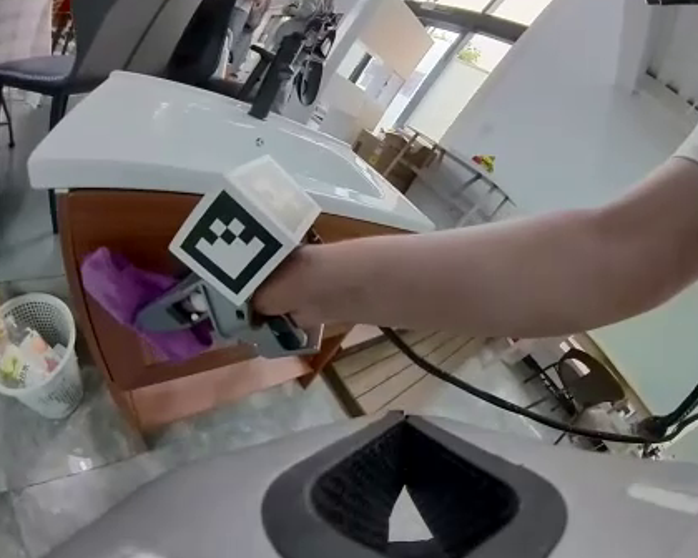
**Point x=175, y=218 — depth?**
About 0.8 feet.

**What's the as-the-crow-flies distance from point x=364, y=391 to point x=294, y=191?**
About 3.2 feet.

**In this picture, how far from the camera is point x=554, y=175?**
About 6.0 feet.

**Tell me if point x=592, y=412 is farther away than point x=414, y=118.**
No.

